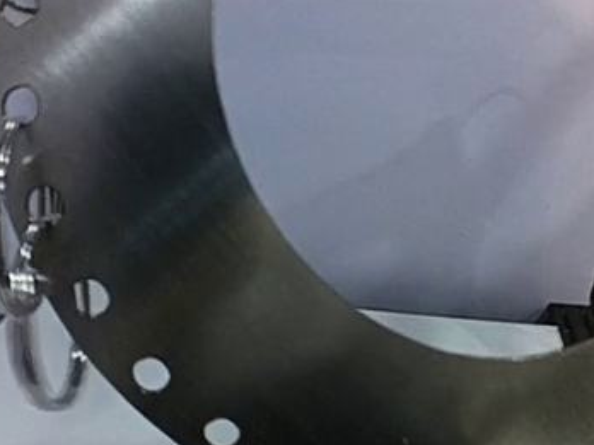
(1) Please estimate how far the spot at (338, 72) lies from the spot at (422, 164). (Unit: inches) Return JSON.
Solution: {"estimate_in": 6.2}
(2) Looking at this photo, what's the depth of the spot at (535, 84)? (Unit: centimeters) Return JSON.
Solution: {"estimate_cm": 66.0}
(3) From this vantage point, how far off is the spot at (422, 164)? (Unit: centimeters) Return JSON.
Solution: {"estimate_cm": 72.6}
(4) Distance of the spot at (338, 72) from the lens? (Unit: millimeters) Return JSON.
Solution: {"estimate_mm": 719}
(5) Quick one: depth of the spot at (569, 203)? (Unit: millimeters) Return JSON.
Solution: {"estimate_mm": 692}
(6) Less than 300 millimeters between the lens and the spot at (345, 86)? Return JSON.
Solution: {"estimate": false}
